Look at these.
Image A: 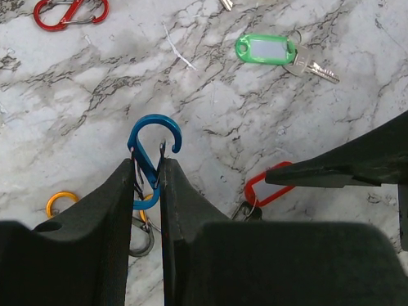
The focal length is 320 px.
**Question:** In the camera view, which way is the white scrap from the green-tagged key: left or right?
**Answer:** left

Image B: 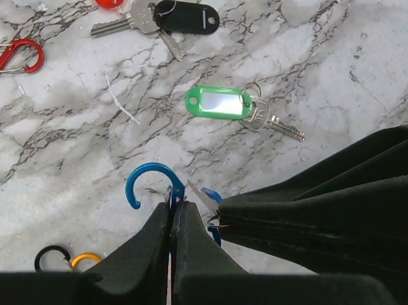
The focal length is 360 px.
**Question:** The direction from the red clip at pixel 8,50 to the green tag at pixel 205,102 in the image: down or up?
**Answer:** down

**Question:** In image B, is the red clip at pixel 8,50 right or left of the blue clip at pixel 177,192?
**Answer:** left

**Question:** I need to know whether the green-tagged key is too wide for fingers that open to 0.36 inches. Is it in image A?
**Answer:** yep

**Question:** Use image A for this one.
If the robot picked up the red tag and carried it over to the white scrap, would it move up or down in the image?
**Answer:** up

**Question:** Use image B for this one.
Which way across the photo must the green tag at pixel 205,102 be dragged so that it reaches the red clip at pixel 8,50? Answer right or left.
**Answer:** left

